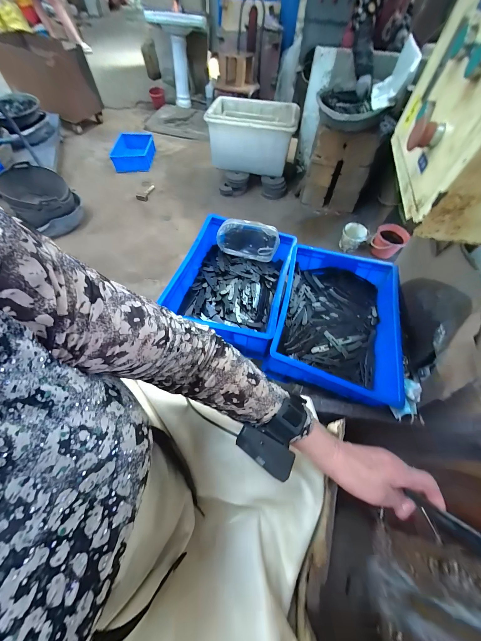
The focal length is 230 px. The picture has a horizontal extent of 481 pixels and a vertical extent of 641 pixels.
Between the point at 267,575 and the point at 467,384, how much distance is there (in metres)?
0.433

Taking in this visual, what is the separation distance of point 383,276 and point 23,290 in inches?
31.22

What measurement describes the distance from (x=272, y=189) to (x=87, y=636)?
2.385m

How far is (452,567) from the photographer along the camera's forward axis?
0.329 m

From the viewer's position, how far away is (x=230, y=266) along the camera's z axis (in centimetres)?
75.4

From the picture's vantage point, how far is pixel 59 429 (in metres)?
0.159

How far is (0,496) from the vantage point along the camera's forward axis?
134 millimetres

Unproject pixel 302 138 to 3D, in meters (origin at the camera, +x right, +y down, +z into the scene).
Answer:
(0.600, -1.769, 2.230)

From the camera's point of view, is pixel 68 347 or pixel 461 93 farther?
pixel 461 93

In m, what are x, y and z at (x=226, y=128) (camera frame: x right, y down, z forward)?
(-0.106, -1.494, 1.788)

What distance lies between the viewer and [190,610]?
0.311 m

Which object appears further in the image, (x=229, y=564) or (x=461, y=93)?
(x=229, y=564)

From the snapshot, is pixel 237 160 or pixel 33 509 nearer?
pixel 33 509

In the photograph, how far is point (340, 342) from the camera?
64.1 cm

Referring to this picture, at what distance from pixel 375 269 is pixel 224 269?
461mm

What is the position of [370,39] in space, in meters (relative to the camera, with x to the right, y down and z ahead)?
(0.895, -1.941, 1.586)

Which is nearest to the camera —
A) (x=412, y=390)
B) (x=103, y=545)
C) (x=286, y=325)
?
(x=103, y=545)

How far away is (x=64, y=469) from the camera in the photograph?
158 mm

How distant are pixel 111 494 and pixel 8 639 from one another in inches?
2.83

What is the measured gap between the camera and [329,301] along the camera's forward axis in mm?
697

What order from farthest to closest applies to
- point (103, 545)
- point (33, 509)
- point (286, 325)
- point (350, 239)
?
point (350, 239) > point (286, 325) > point (103, 545) > point (33, 509)

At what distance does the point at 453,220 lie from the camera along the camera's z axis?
0.318 m

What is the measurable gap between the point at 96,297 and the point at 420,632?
2.012 feet
